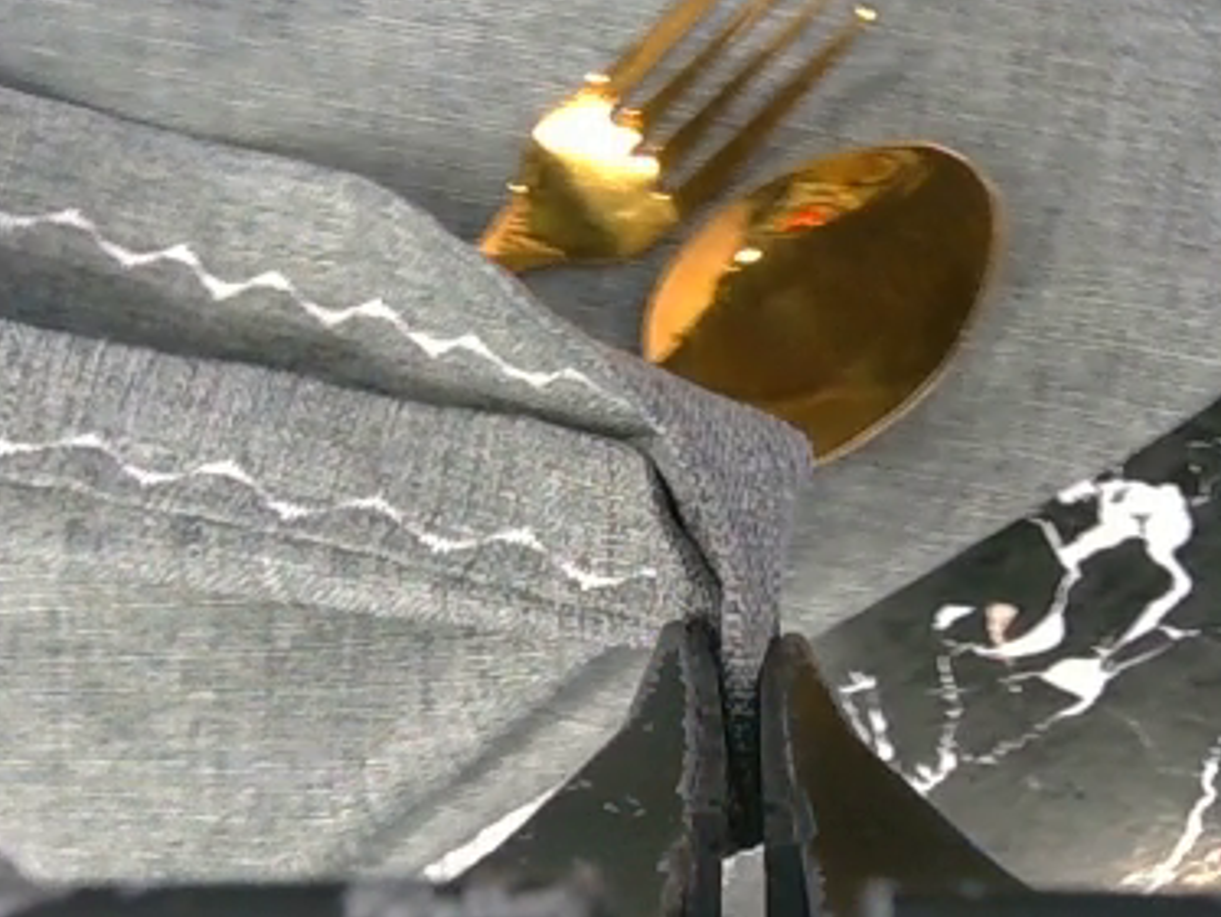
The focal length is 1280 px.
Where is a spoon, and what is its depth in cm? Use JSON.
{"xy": [817, 308], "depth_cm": 19.9}
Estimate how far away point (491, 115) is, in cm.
21.0
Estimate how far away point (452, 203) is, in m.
0.213
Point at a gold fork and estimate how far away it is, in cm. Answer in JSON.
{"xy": [612, 177], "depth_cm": 20.9}
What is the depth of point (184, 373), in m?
0.192
